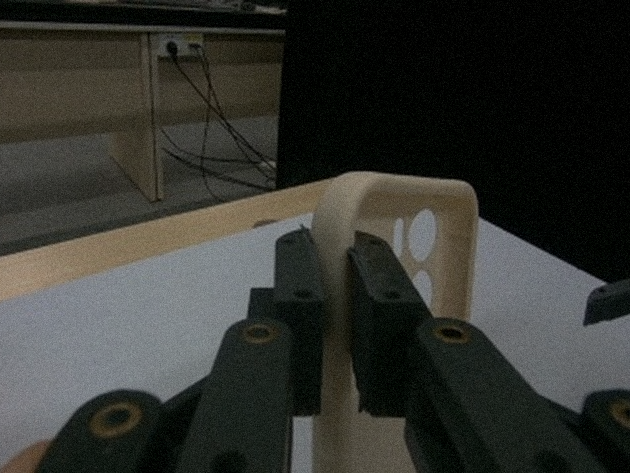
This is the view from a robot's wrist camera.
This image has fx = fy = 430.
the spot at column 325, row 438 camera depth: 10.7 centimetres
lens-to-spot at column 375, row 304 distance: 7.7 centimetres
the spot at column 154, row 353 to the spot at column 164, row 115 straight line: 153.4 centimetres
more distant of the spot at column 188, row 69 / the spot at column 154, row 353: the spot at column 188, row 69
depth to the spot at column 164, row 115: 165.8 centimetres
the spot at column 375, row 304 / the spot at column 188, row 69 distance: 172.7 centimetres
